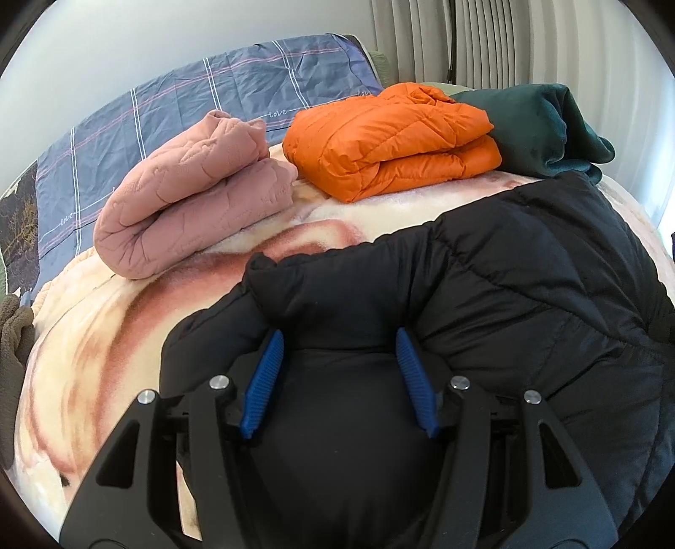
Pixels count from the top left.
Prompt: Compared with the orange puffer at column 392, row 139, is the point at column 518, row 314 closer to the camera?
1: No
2: Yes
Response: 2

Prompt: In terms of depth, which comes first from the camera: the point at column 282, row 219 or the blue plaid pillow at column 210, row 97?
1: the point at column 282, row 219
2: the blue plaid pillow at column 210, row 97
Response: 1

Prompt: How much distance separates the camera from the black puffer jacket at column 506, row 295?
1: 9.6 centimetres
2: 19.5 centimetres
Response: 1

